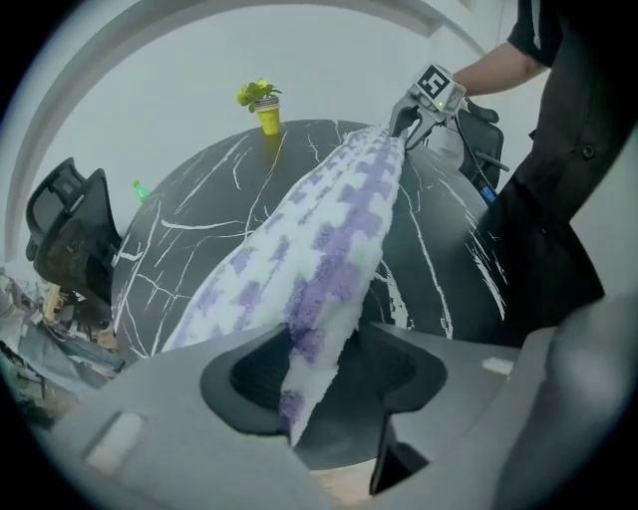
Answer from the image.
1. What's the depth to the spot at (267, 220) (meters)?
0.166 m
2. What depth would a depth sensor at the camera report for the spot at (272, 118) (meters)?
0.331 m
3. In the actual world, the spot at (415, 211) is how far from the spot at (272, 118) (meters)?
0.441 m
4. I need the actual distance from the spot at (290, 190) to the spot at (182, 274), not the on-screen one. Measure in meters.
0.170 m
